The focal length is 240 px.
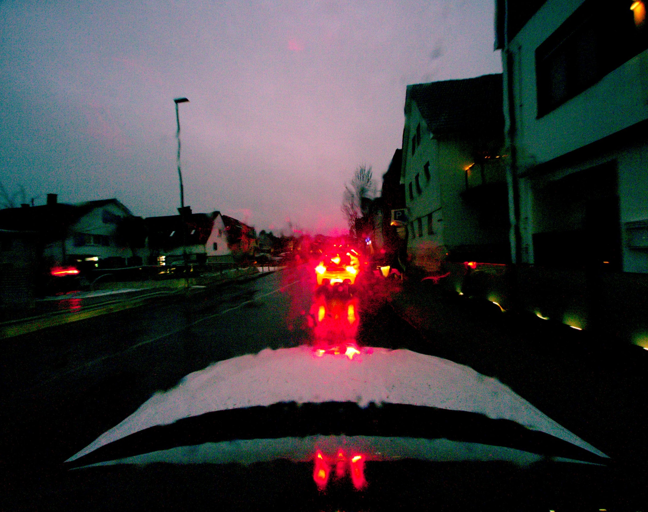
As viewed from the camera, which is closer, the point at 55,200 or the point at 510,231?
the point at 510,231

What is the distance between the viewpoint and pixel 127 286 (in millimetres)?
12154

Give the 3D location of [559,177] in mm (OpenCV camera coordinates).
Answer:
(5493, -1815, 5759)

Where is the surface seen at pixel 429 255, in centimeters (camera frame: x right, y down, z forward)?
(608, 7, 1461)

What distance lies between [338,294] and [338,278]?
0.64m

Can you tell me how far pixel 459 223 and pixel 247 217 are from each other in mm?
24884

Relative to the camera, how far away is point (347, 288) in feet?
31.7

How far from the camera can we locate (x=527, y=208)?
21.9 feet

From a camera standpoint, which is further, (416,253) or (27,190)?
(416,253)

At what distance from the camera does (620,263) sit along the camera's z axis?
15.2ft

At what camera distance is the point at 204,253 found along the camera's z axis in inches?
1485

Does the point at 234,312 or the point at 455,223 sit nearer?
the point at 234,312

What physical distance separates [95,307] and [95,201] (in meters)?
25.7

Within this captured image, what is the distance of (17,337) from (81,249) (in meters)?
23.0

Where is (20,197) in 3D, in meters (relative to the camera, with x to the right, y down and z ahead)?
(-14.70, -2.67, 11.56)

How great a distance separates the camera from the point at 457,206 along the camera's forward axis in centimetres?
1195

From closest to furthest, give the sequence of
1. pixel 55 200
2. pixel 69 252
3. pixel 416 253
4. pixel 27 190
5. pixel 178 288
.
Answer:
pixel 178 288 < pixel 27 190 < pixel 416 253 < pixel 69 252 < pixel 55 200

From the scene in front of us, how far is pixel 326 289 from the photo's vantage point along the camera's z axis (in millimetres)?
9613

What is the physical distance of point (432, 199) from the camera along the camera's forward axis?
13.2m

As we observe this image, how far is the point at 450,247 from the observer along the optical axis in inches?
472

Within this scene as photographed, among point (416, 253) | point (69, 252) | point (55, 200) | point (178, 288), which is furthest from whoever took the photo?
point (55, 200)

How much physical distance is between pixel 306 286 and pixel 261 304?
397cm

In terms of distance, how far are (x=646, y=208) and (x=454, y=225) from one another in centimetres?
781
